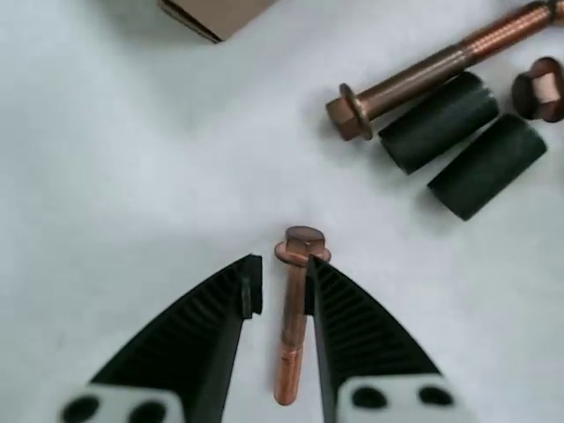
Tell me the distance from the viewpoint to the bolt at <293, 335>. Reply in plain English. The bolt at <293, 335> has a depth from the camera of 0.159 metres.
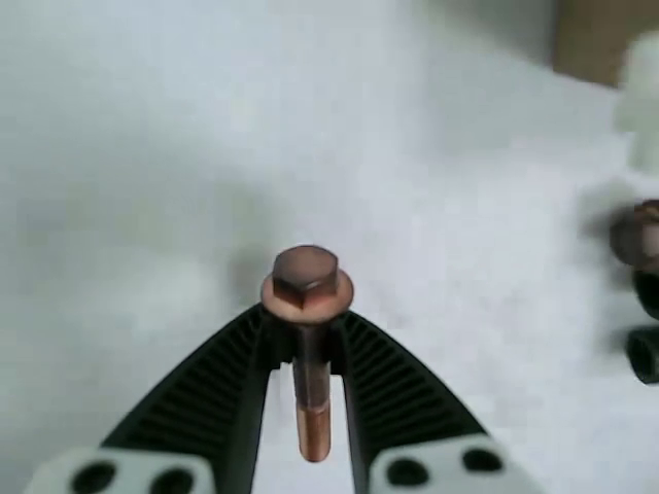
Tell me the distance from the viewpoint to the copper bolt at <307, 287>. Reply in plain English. The copper bolt at <307, 287> has a depth from the camera of 0.111 metres.
